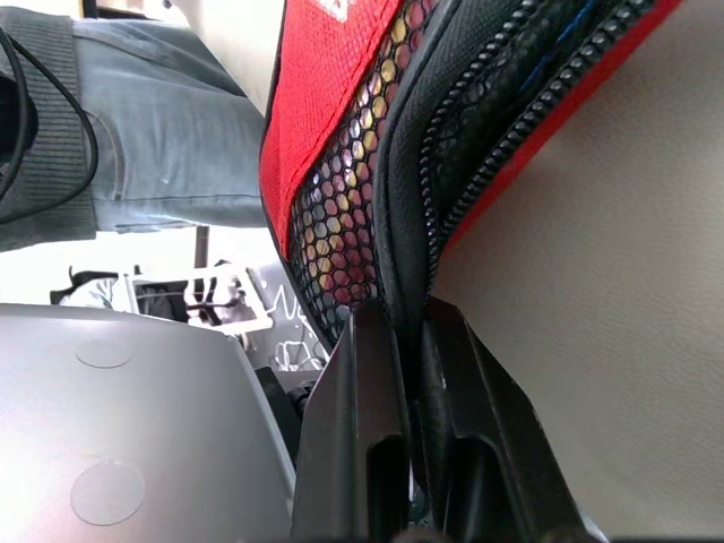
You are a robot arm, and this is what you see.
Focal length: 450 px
the spot at (419, 207) distance from lens (centimetres)	7.6
range to the spot at (506, 49) (centimetres)	6.5
the spot at (128, 97) vs the spot at (322, 170) nearer	spot at (322, 170)
the spot at (85, 40) depth from viewpoint (centimetres)	55.3
the spot at (672, 298) → the spot at (128, 97) length (centimetres)	62.2
distance the spot at (419, 207) to the spot at (85, 40) (centimetres)	65.4
camera range to the spot at (672, 298) (centimetres)	8.5
